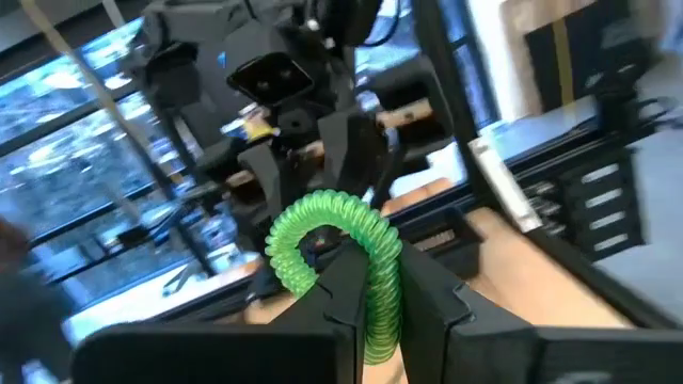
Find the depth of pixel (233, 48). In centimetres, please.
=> about 22.1 centimetres
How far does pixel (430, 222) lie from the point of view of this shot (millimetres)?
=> about 506 millimetres
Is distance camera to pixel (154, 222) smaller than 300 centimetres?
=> yes
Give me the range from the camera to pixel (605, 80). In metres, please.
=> about 0.516 metres
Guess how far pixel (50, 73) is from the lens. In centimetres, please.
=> about 273.9 centimetres
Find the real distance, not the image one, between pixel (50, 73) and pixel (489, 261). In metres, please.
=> about 3.587 metres
